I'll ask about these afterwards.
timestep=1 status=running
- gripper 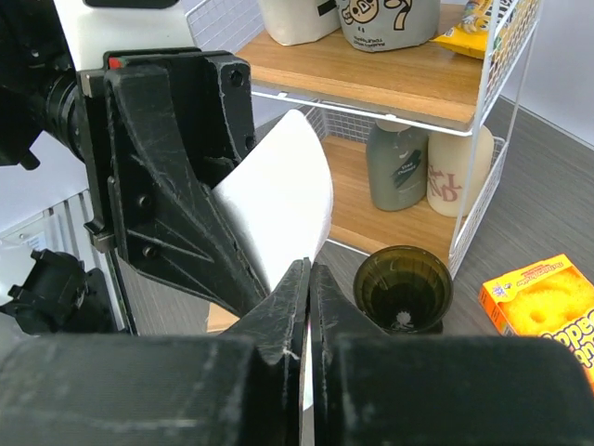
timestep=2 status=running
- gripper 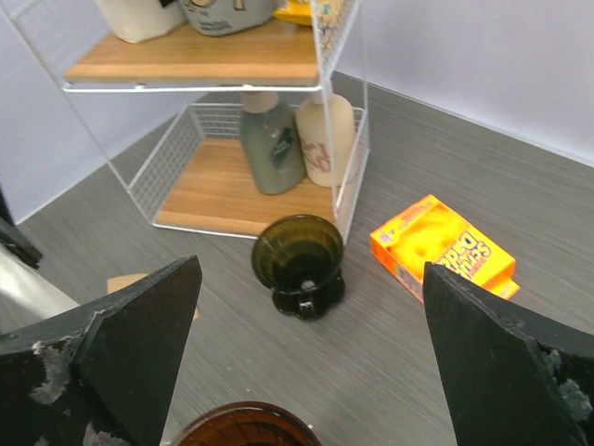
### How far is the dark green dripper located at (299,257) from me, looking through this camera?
50.8 centimetres

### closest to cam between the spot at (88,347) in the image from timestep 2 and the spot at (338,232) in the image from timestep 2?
the spot at (88,347) in the image from timestep 2

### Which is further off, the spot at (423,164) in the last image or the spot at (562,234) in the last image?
the spot at (423,164) in the last image

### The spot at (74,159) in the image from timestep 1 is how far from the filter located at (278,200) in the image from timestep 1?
74.0 centimetres

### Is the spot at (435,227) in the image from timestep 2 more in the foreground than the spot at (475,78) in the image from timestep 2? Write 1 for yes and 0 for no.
1

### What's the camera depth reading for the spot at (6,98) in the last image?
64.2 centimetres

